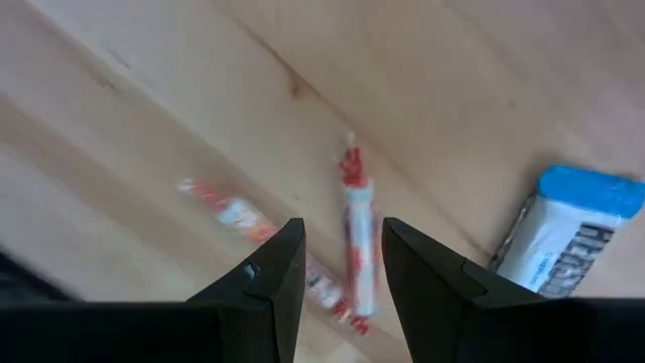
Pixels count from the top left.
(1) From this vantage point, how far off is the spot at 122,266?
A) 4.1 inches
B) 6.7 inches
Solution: B) 6.7 inches
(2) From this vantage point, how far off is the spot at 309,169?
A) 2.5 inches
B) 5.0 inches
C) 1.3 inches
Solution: B) 5.0 inches
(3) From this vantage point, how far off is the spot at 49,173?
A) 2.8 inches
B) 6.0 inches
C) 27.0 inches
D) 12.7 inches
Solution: B) 6.0 inches
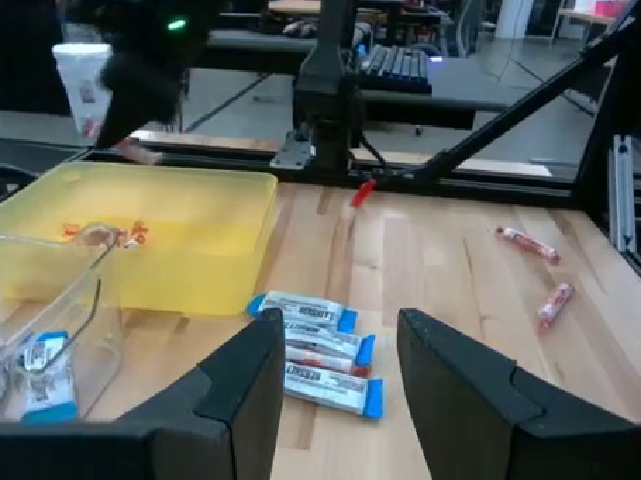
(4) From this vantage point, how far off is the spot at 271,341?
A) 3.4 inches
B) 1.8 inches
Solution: A) 3.4 inches
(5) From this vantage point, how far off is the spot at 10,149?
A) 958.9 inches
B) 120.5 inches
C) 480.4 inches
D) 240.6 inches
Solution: B) 120.5 inches
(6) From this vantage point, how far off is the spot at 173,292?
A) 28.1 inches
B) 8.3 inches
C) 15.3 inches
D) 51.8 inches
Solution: C) 15.3 inches
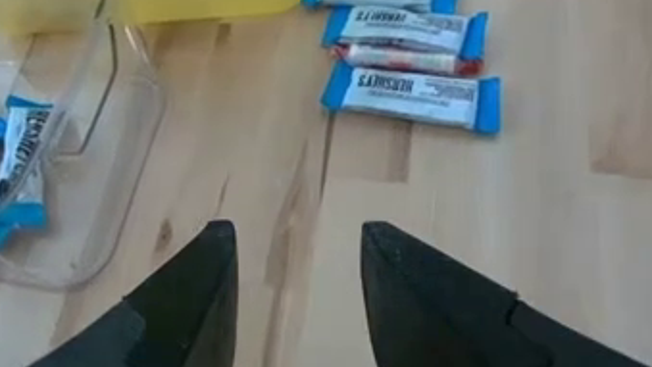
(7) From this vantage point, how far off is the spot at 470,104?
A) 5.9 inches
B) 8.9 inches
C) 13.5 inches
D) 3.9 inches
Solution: C) 13.5 inches
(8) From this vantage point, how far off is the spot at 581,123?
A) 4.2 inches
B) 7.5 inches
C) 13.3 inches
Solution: C) 13.3 inches
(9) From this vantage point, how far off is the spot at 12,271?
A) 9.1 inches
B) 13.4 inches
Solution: B) 13.4 inches
